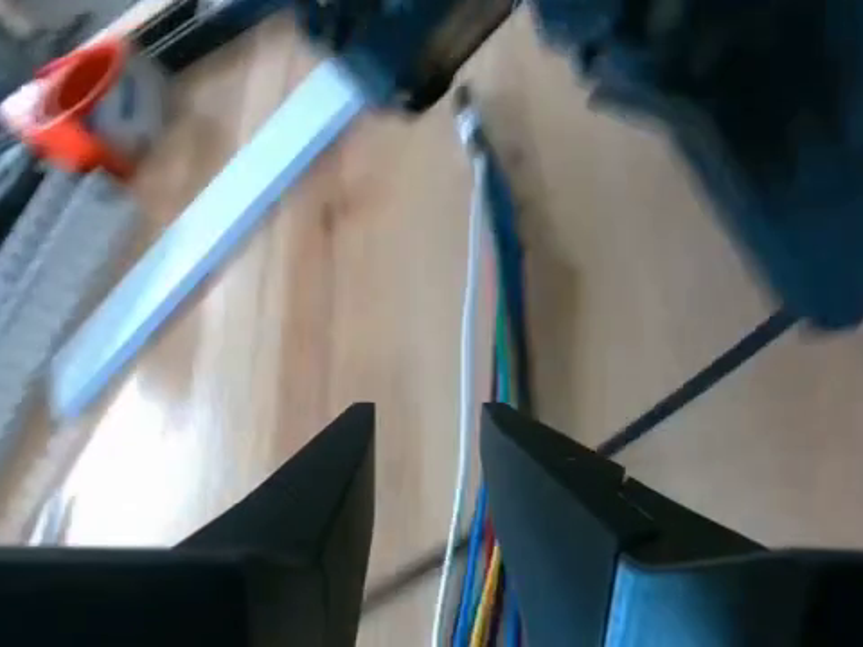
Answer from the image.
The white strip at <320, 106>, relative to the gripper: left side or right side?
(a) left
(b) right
a

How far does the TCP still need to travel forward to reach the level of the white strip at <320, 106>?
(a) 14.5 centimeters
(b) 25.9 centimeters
b

